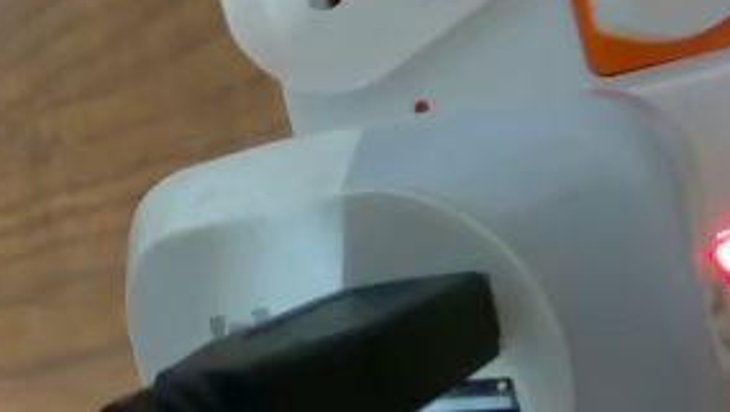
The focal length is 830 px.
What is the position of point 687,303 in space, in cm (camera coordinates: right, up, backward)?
(2.8, -0.8, -7.7)

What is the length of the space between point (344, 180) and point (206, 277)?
21 mm

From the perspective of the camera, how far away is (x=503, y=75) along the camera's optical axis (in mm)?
107

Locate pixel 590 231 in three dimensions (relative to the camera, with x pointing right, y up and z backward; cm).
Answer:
(1.9, -0.2, -7.6)

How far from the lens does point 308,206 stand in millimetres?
85

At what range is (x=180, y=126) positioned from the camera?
16.8 centimetres

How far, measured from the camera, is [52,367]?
198mm

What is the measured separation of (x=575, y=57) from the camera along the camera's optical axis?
0.337 feet

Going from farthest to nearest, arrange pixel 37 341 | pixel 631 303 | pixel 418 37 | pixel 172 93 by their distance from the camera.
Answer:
pixel 37 341 → pixel 172 93 → pixel 418 37 → pixel 631 303

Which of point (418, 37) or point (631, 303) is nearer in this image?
point (631, 303)

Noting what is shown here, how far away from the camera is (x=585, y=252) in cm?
7.6

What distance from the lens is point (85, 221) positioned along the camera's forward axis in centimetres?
18.4

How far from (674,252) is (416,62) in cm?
4.6

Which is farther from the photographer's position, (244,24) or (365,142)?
(244,24)

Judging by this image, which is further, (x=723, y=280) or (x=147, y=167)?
(x=147, y=167)

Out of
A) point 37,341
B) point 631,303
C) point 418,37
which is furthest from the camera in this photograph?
point 37,341

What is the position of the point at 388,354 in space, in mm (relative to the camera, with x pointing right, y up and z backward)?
(1, -11, -61)

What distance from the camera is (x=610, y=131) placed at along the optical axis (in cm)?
8.0

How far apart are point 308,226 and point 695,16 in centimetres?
5.0

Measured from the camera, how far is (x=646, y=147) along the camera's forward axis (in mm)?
79

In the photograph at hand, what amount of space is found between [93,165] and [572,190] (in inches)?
5.13

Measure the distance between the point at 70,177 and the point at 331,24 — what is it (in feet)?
0.32

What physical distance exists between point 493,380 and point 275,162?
3.2 cm
